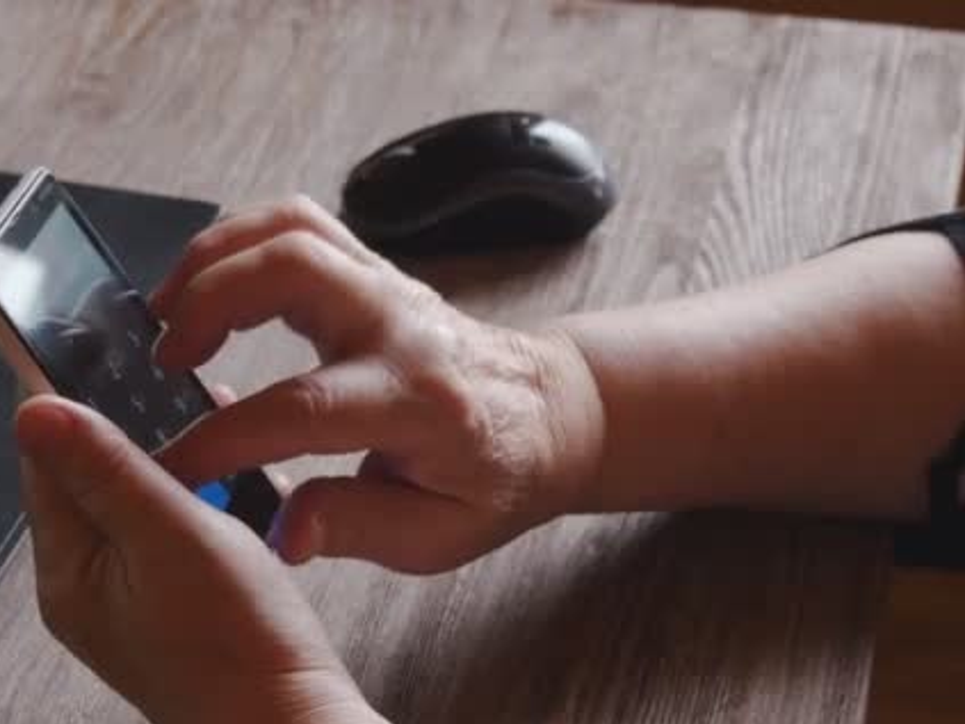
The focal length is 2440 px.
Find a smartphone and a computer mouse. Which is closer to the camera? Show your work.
Smartphone: at (85, 330), depth ≈ 76.0 cm
Computer mouse: at (477, 186), depth ≈ 89.2 cm
Compare the depths: 76.0 < 89.2
Answer: smartphone
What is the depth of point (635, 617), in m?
0.779
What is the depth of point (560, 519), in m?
0.817
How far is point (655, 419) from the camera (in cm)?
81.9
